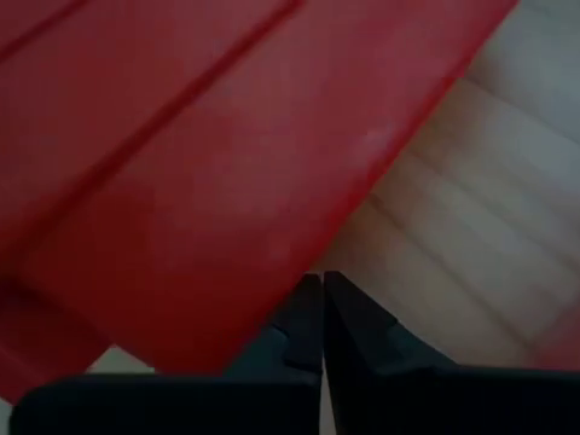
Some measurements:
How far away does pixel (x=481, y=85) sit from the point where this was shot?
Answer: Roughly 212 mm
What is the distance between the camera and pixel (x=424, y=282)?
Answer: Roughly 167 mm
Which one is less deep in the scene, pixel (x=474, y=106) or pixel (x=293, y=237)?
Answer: Pixel (x=293, y=237)
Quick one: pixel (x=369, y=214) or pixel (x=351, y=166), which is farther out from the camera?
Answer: Pixel (x=369, y=214)
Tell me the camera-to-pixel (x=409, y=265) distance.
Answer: Roughly 171 mm
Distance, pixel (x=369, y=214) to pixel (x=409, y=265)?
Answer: Roughly 29 mm
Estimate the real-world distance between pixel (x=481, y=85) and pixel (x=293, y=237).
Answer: Roughly 164 mm
